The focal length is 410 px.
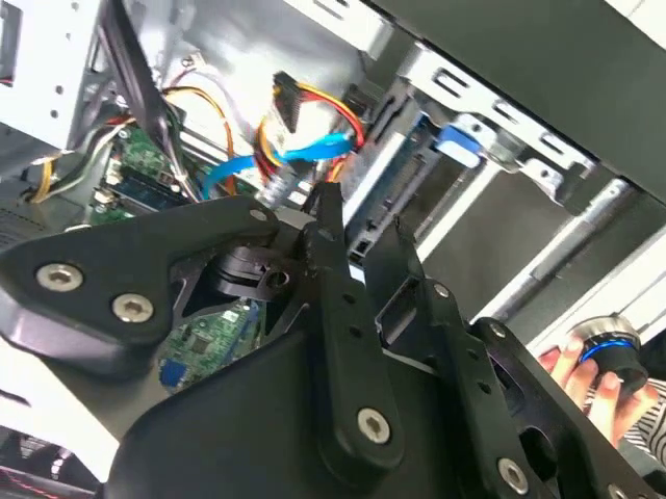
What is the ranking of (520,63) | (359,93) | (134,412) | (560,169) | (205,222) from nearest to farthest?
1. (134,412)
2. (205,222)
3. (520,63)
4. (560,169)
5. (359,93)

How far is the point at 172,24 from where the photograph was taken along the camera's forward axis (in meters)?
0.229

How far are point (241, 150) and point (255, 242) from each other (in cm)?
23.8

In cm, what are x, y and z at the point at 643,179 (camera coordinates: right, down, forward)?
(11.5, -2.5, 15.0)

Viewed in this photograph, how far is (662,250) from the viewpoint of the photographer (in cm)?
36.8

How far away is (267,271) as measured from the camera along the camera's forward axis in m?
0.107

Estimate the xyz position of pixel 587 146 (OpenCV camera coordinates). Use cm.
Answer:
(9.1, -3.6, 14.5)

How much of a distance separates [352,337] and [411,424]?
0.062 ft

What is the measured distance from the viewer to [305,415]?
67 mm

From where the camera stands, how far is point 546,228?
20.3 cm

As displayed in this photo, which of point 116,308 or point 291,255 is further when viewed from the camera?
point 291,255

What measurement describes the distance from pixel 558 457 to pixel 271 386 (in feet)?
0.214

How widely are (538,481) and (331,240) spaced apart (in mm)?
73

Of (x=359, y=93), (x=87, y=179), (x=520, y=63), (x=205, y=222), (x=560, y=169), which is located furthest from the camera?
(x=87, y=179)

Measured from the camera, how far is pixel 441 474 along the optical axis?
0.069 metres

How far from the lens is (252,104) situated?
30.8 cm

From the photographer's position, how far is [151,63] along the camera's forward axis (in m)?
0.239

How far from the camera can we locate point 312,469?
2.36 inches

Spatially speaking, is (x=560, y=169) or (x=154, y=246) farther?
(x=560, y=169)

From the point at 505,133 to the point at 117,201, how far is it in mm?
282

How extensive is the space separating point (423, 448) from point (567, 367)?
39.5 centimetres

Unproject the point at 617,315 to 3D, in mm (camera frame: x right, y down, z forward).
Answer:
(287, 68, 409)
